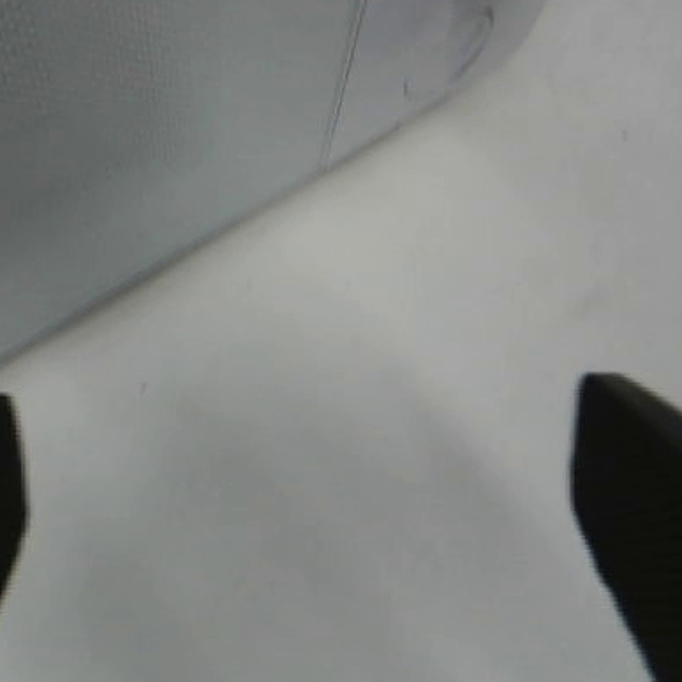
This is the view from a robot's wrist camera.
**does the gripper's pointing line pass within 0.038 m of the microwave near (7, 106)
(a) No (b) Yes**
a

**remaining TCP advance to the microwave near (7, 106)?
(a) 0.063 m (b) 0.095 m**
a

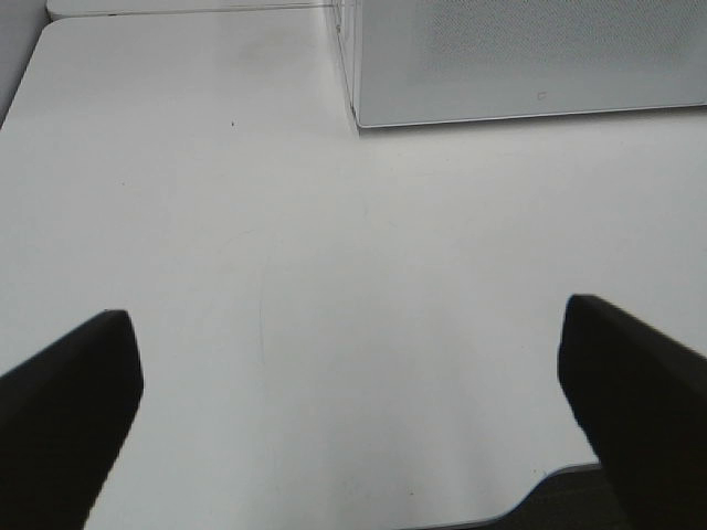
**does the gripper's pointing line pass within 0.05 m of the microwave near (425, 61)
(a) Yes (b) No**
b

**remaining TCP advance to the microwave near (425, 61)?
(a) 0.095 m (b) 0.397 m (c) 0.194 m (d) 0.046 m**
b

